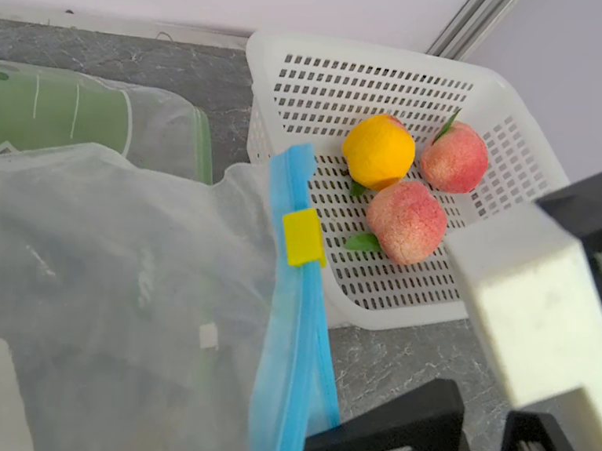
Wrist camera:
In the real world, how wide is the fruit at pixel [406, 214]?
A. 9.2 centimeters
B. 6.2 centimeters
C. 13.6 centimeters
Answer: B. 6.2 centimeters
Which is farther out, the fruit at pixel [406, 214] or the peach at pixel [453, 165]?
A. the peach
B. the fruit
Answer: A. the peach
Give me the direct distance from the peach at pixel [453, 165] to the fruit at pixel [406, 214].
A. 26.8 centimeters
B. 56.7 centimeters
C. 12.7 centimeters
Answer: C. 12.7 centimeters
